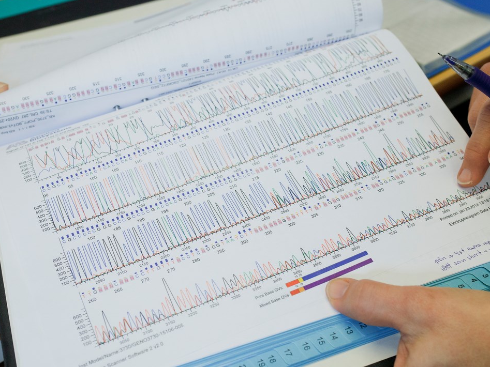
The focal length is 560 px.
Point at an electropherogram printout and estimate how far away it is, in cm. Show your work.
Location: (235, 209)
Opposite edges: (4, 268), (461, 149)
Size in pixels = sqrt((461 - 4)^2 + (268 - 149)^2) = 472 px
Physical size ≈ 27.5 cm
Depth = focal length * physical size / size in pixels = 560 * 27.5 / 472 = 32.6 cm
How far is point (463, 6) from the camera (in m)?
0.438
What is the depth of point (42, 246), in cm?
31.8
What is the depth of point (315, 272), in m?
0.312
